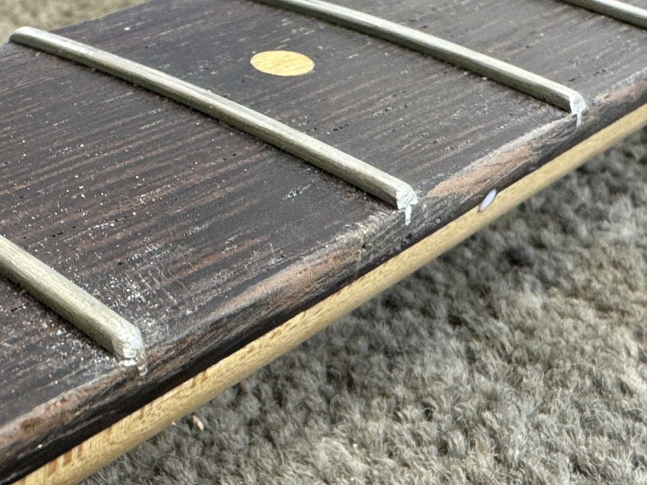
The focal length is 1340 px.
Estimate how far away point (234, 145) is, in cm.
12.0
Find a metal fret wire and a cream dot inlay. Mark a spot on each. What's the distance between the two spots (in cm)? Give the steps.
Metal fret wire: pixel (230, 114), depth: about 12.4 cm
Cream dot inlay: pixel (282, 63), depth: about 13.5 cm
Gap in the image plane: about 0.8 cm
Depth gap = 13.5 - 12.4 = 1.1 cm
Distance = sqrt(gap in the image plane^2 + depth gap^2) = sqrt(0.8^2 + 1.1^2) = 1.4 cm
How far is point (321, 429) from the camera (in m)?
0.134
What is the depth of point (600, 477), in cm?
12.9
